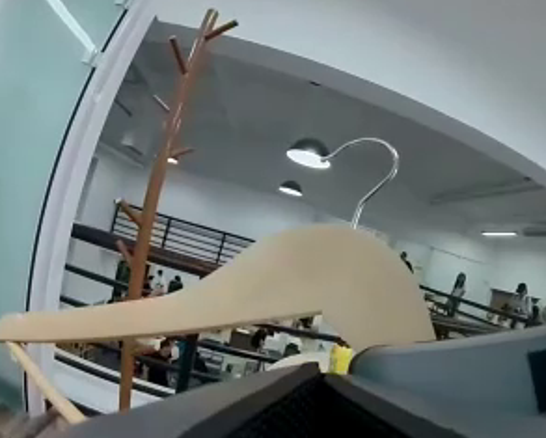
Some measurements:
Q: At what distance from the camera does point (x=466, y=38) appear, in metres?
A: 1.509 m
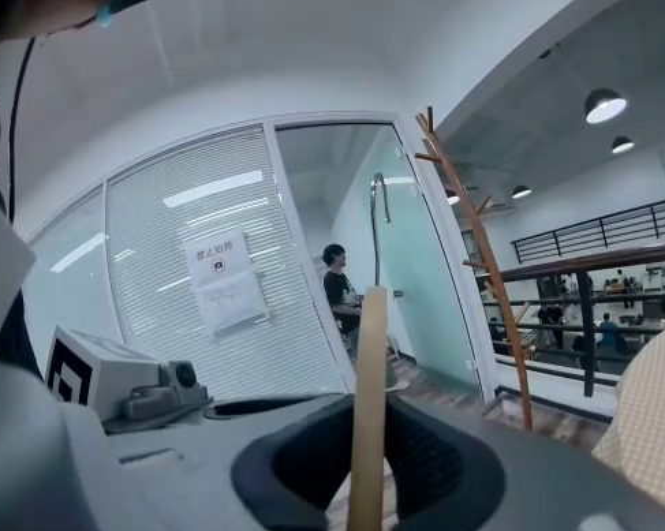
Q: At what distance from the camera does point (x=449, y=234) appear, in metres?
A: 1.320 m
